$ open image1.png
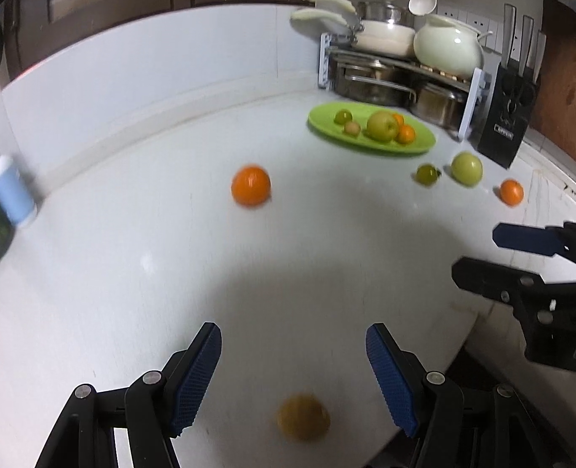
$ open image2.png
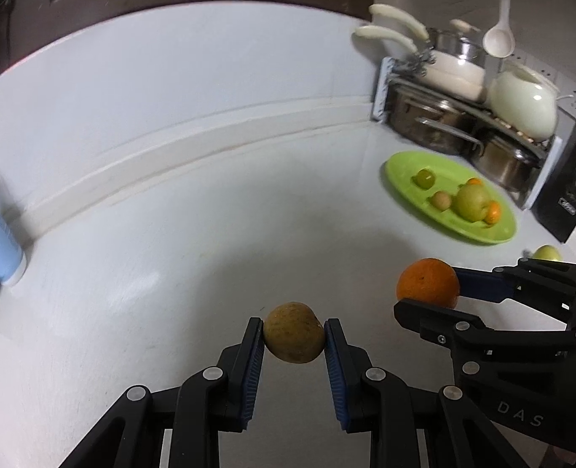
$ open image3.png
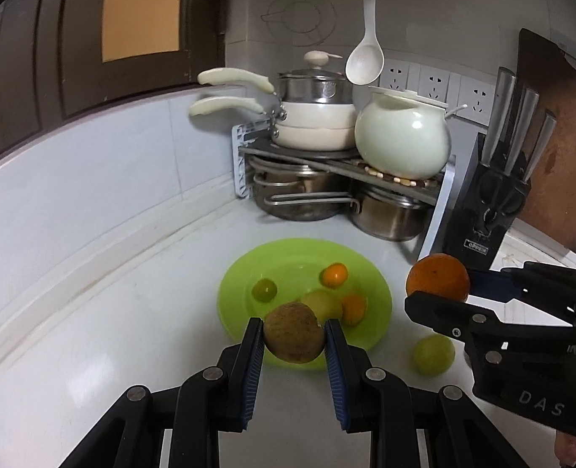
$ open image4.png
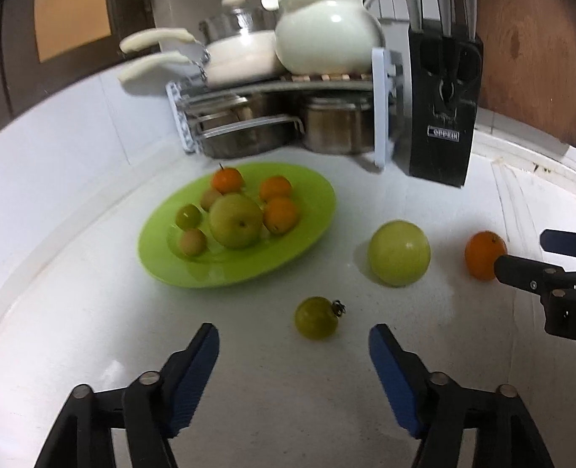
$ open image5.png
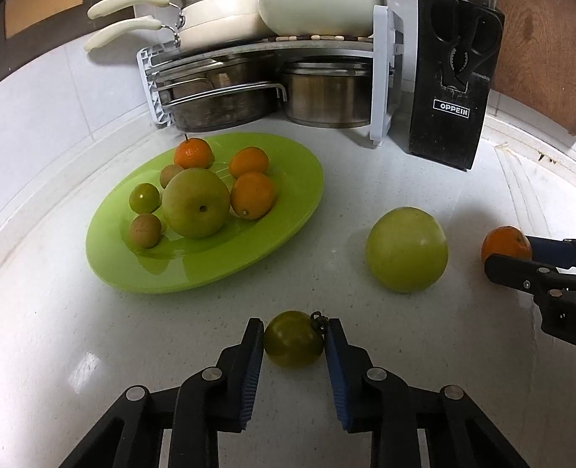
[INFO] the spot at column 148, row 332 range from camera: 13.7cm
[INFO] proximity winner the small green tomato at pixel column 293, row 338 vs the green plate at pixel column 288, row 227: the small green tomato
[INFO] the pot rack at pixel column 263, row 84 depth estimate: 31.7cm
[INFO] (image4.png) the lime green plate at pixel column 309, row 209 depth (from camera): 26.3cm
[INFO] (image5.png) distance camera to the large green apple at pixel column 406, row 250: 12.4cm
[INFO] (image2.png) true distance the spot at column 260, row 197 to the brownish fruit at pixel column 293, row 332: 22.4cm
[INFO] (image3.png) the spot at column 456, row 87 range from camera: 37.0cm
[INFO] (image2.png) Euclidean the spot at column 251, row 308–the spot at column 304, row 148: 30.3cm
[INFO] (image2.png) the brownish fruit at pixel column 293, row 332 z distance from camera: 9.9cm
